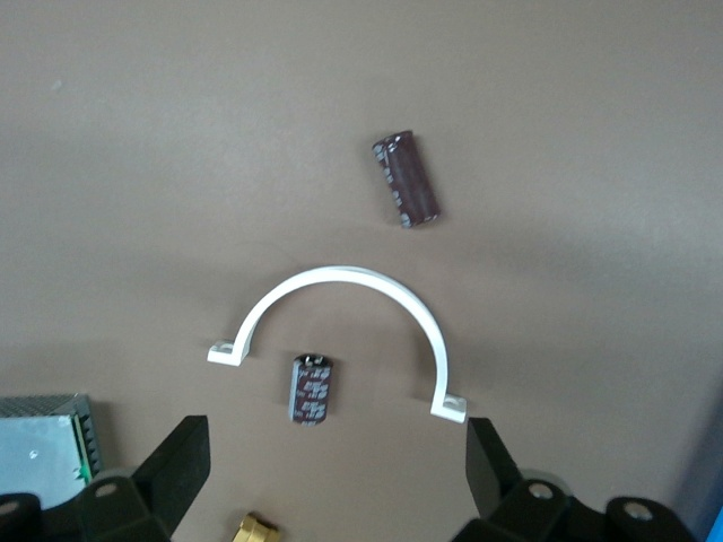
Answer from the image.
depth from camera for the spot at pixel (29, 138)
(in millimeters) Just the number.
331
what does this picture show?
a robot gripper's black fingers over a plain greyish-brown surface with a few parts on it, including a curved strip, two small dark cylinders, a metal-cased part and a bit of something brass-coloured.
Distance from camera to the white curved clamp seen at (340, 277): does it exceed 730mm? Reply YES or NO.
NO
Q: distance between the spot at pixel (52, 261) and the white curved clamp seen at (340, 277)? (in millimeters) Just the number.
236
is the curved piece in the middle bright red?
no, it's white
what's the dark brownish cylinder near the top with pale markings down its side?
it looks like an electrolytic capacitor.
